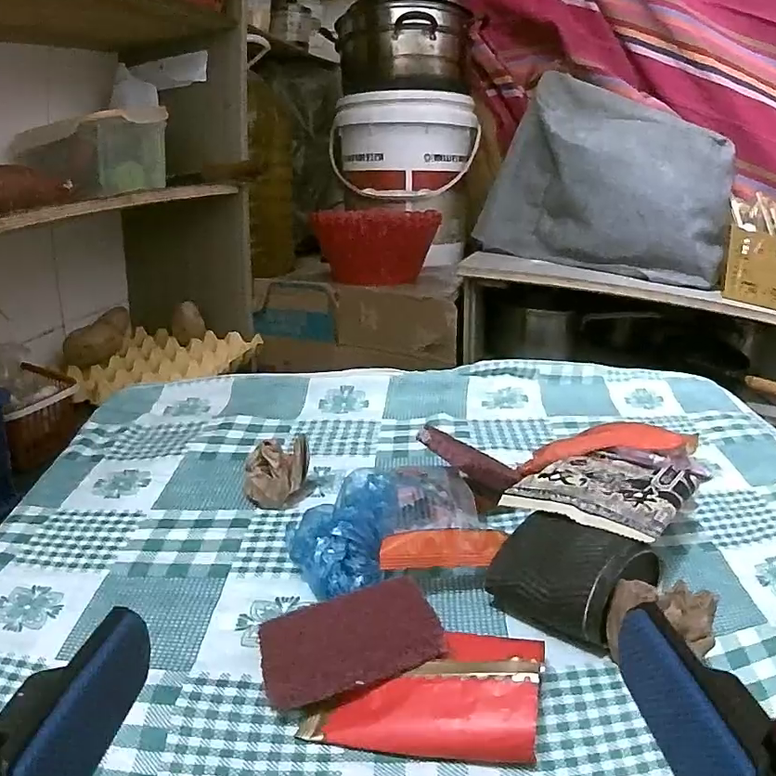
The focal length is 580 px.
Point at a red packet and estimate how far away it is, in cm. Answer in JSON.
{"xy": [456, 711], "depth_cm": 21.6}
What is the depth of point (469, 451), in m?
0.376
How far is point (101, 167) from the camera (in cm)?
62.1
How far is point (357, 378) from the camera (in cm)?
57.4
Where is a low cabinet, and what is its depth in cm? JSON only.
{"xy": [659, 324], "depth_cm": 109.8}
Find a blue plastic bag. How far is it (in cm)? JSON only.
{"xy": [340, 543], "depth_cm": 30.2}
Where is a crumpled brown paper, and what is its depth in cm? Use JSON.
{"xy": [279, 470], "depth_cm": 38.7}
